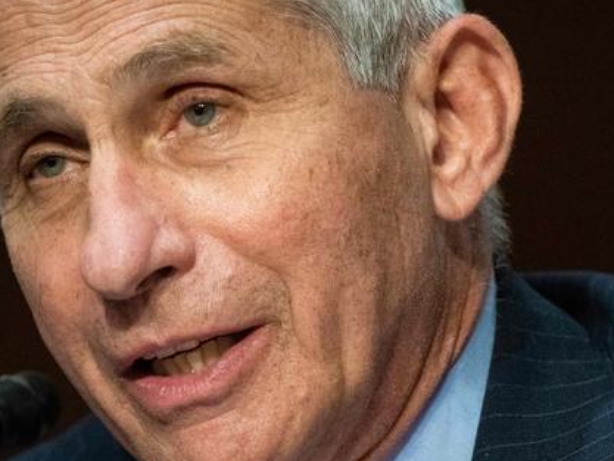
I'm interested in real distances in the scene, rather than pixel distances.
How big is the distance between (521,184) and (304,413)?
276cm

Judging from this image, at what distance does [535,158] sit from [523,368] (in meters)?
2.14

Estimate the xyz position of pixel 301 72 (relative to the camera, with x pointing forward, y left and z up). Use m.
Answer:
(4.27, 0.01, 0.21)

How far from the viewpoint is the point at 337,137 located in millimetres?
4279

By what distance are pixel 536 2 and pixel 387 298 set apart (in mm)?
2555

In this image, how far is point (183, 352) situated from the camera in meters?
4.33

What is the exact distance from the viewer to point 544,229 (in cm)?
700

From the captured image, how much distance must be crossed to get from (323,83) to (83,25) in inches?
13.5

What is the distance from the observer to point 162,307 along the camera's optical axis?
13.6 ft

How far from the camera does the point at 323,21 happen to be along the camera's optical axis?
429cm

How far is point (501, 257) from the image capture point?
518 cm

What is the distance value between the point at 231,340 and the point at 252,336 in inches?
3.4

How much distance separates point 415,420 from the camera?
471 centimetres

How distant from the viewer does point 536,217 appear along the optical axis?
6989 millimetres

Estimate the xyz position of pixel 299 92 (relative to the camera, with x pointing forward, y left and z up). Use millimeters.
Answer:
(4269, 10, 186)

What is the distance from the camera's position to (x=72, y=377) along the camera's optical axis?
462cm

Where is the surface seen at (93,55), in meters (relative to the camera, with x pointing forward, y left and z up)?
(4.16, 0.28, 0.23)

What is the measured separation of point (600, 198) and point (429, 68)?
7.72 ft
